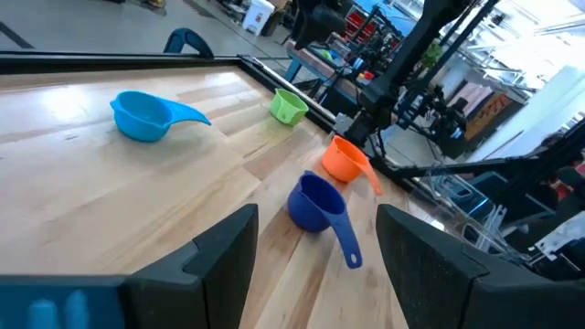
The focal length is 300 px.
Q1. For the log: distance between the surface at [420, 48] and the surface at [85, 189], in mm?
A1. around 656 millimetres

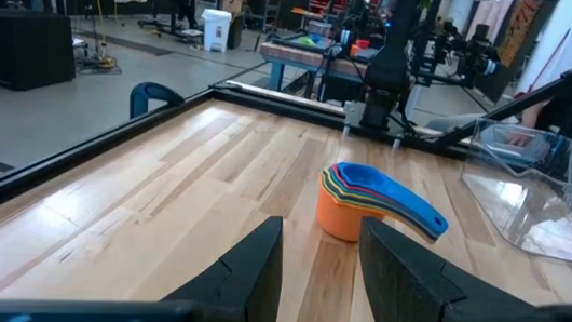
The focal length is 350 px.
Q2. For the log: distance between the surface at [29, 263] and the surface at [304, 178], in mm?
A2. around 344 millimetres

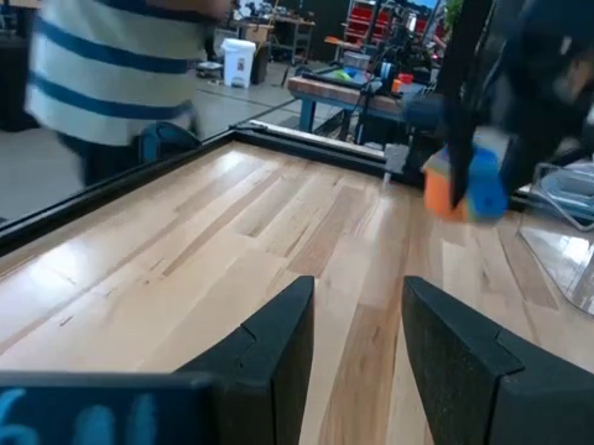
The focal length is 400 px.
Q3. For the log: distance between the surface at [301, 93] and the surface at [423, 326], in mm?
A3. around 1803 millimetres

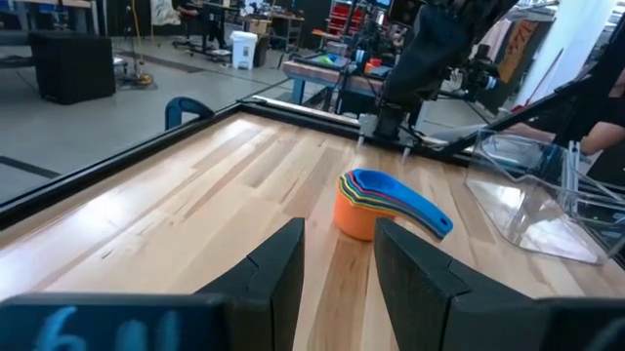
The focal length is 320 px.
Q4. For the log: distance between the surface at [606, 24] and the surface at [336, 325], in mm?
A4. around 4534 millimetres

